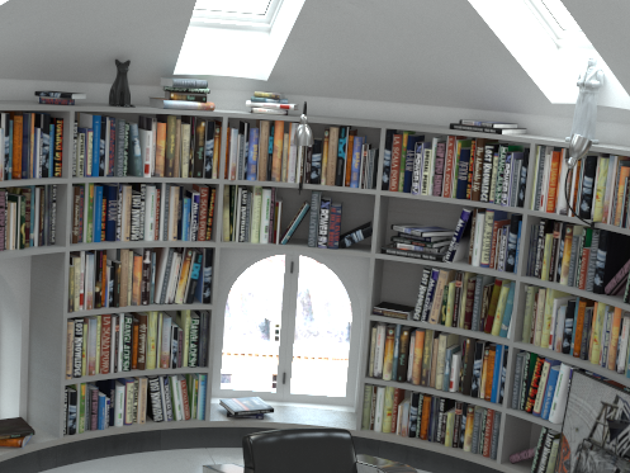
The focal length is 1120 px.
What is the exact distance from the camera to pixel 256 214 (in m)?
6.75

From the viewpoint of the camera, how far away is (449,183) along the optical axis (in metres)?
6.53

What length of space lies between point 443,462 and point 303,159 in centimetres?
199

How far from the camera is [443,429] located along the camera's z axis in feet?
22.1

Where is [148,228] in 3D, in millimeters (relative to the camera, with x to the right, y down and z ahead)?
(-972, -44, 6565)

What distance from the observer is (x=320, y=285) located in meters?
33.0

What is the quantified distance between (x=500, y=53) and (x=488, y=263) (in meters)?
1.21

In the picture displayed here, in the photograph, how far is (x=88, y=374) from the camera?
6457mm

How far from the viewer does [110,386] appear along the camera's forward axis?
6591mm

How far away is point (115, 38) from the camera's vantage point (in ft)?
20.1

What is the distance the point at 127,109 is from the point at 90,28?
547 millimetres

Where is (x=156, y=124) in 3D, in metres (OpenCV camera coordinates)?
(-0.91, -0.64, 6.46)

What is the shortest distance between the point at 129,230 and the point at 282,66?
1.31m

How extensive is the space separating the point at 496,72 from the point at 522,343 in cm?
153

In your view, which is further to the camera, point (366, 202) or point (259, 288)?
point (259, 288)

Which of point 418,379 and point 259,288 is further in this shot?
point 259,288

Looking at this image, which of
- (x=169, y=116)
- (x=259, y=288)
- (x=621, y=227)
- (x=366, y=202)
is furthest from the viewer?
(x=259, y=288)

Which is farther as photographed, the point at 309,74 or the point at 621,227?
the point at 309,74

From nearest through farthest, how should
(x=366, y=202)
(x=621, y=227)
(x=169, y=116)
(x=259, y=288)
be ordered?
1. (x=621, y=227)
2. (x=169, y=116)
3. (x=366, y=202)
4. (x=259, y=288)

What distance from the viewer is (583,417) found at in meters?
5.94

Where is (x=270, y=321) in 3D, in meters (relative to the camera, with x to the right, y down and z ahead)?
(-1.29, 2.46, 32.51)

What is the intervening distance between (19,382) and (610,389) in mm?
3325

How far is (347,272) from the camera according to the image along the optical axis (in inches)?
280
